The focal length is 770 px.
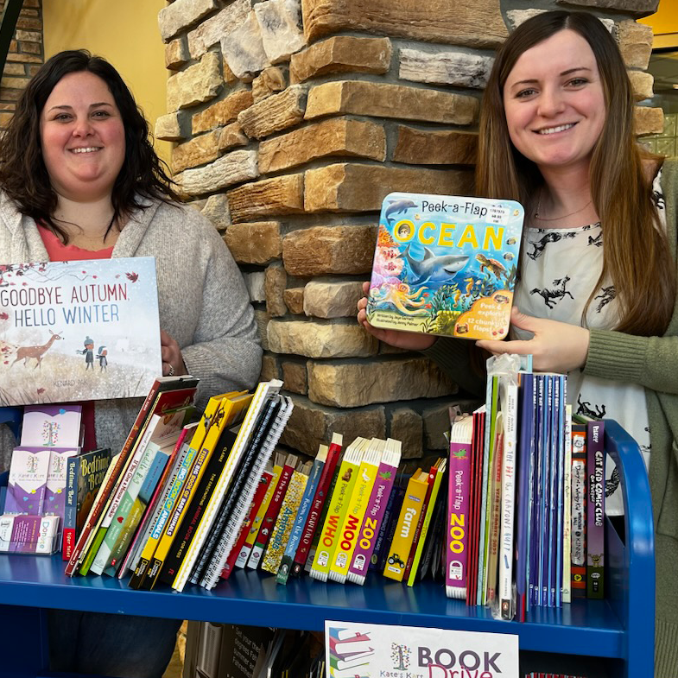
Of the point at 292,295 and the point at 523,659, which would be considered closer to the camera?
the point at 523,659

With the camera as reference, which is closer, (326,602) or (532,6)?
(326,602)

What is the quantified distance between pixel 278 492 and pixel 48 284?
584mm

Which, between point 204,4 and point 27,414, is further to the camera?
point 204,4

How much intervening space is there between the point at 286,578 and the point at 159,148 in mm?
2470

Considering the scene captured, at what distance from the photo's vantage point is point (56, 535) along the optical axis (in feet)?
4.59

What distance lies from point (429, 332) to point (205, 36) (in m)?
1.19

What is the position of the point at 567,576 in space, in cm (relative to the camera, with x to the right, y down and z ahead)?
(33, 34, 112)

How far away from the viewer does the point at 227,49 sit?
6.33ft

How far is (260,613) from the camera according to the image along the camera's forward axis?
46.3 inches

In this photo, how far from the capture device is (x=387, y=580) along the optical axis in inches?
49.7

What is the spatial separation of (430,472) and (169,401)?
1.56 feet

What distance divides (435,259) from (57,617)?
1153 mm

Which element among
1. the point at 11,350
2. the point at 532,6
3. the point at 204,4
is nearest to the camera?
the point at 11,350

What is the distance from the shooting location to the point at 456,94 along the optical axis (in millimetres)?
1636

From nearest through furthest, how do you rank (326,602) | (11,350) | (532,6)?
(326,602) → (11,350) → (532,6)

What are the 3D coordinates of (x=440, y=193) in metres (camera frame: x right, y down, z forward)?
(0.22, -0.31, 1.67)

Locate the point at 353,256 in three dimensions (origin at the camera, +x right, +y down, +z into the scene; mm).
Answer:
(30, -169, 1577)

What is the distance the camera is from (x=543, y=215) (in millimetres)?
1509

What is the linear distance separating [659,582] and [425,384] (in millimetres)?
593

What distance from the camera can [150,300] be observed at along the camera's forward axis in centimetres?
145

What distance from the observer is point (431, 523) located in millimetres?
1272

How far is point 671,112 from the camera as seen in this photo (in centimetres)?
404
